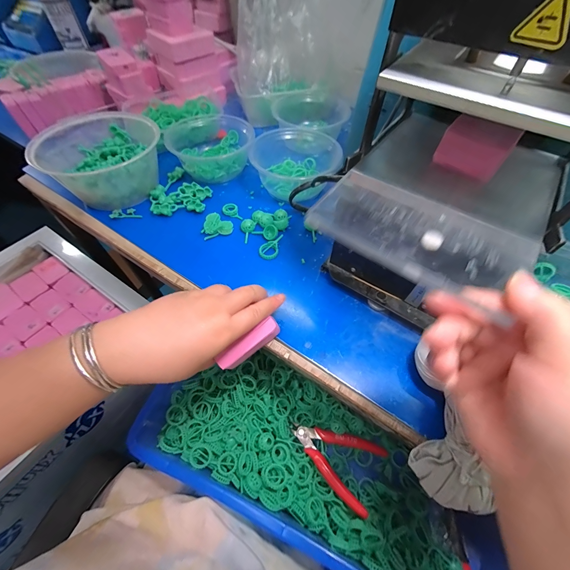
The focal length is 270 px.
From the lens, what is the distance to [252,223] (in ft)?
1.253

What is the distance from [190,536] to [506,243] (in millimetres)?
387

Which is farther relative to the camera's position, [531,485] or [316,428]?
[316,428]

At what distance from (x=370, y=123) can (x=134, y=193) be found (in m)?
0.348

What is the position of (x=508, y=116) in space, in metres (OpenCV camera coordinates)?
(0.126, -0.094, 0.152)

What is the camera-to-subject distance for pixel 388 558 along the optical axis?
28.7 cm

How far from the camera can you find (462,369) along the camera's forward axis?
0.176m

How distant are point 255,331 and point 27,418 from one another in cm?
17.9

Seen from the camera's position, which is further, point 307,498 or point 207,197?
point 207,197

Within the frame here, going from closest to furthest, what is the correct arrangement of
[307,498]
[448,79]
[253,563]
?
1. [448,79]
2. [253,563]
3. [307,498]

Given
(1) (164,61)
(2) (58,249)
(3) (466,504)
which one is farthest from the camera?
(2) (58,249)

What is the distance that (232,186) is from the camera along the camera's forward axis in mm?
450

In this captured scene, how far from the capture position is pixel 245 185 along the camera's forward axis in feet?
1.497

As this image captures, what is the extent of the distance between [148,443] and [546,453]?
15.08 inches

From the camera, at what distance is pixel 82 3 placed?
740mm

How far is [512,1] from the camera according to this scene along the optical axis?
0.122 meters

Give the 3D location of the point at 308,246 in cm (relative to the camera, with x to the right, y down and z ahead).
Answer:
(3.2, -5.3, 37.2)

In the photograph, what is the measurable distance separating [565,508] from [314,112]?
629 mm

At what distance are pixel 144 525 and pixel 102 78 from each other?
0.749m

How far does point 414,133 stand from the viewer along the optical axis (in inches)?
9.78

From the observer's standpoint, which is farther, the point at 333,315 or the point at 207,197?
the point at 207,197

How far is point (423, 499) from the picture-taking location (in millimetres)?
317

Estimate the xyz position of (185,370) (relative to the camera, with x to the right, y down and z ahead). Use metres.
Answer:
(-0.083, 0.071, 0.225)
